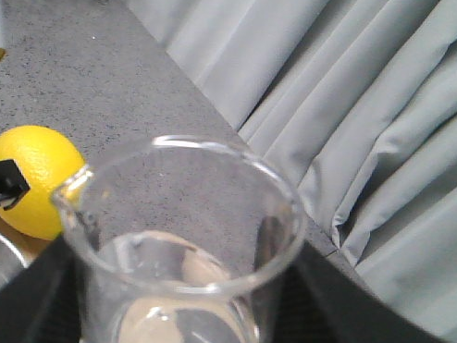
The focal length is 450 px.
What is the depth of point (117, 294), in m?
0.082
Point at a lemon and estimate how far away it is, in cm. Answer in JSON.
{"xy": [46, 157], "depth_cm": 29.4}
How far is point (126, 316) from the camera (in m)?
0.085
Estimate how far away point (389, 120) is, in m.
0.498
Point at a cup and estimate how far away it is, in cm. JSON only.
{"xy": [184, 229], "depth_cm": 12.4}
